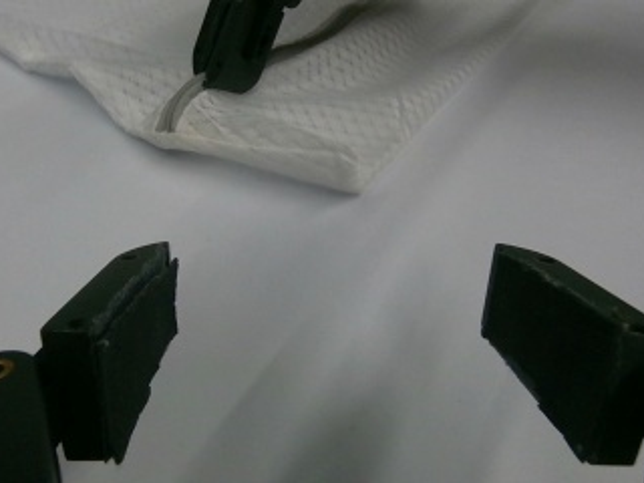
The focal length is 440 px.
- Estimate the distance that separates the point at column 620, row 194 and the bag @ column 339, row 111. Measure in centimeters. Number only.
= 13.1
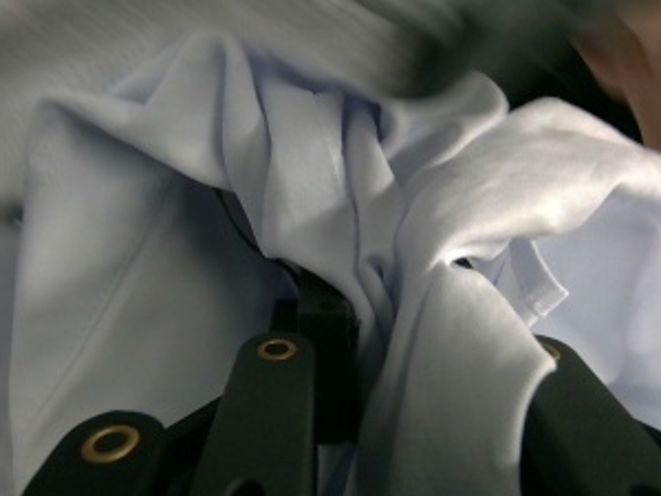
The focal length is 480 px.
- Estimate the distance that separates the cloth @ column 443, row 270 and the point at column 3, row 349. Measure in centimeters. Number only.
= 11.2
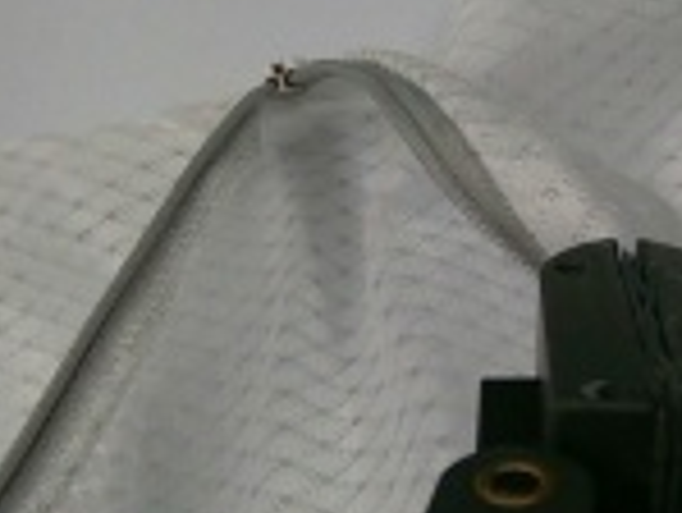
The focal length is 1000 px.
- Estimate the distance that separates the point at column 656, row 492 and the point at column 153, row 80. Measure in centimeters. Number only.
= 19.7
